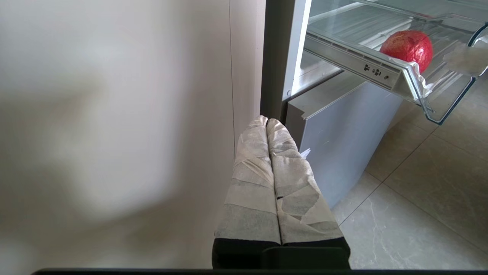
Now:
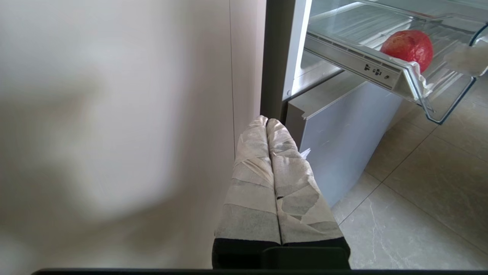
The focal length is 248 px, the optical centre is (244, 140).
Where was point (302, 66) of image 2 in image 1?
[301, 66]
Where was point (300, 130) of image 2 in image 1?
[300, 130]
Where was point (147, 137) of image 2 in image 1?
[147, 137]
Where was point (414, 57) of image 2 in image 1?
[413, 58]
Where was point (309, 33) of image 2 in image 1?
[308, 34]
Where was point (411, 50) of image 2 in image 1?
[411, 50]
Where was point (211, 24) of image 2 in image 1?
[211, 25]
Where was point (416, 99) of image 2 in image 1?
[416, 99]
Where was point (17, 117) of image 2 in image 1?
[18, 117]
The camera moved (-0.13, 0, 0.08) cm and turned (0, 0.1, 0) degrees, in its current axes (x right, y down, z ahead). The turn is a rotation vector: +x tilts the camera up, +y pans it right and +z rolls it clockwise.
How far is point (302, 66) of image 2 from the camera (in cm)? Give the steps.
Same point in image 1: (301, 66)
Lens distortion: small
Without the rotation = (301, 66) rotated by (0, -0.1, 0) degrees = (301, 66)
Disparity in x = 301 - 302 = -1 px, too small to triangulate
Estimated depth ~ 47.2 cm
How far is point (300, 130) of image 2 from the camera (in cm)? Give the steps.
Same point in image 1: (300, 130)
Lens distortion: small
Without the rotation = (300, 130) rotated by (0, -0.1, 0) degrees = (300, 130)
Disparity in x = 300 - 300 = 0 px, too small to triangulate
Estimated depth ~ 47.2 cm
